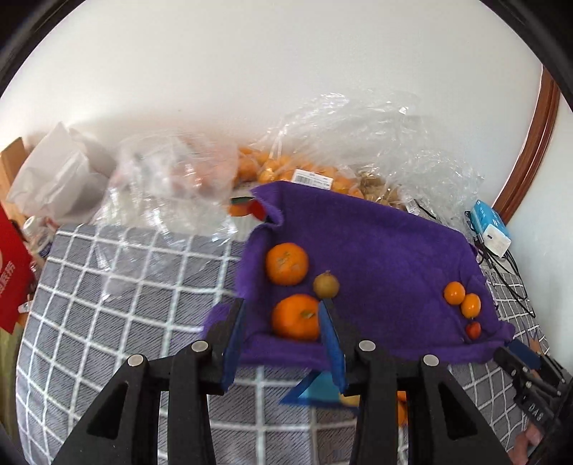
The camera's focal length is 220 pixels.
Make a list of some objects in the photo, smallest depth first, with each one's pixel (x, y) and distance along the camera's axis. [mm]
- orange fruit: [295, 317], 156 mm
- orange fruit: [287, 263], 195 mm
- brown round fruit: [326, 285], 196 mm
- orange fruit: [454, 293], 211 mm
- clear plastic bag: [168, 193], 223 mm
- purple towel: [393, 268], 249 mm
- orange fruit: [340, 184], 308 mm
- orange fruit: [287, 175], 309 mm
- orange fruit: [266, 176], 311 mm
- orange fruit: [248, 169], 318 mm
- clear plastic bag: [372, 147], 325 mm

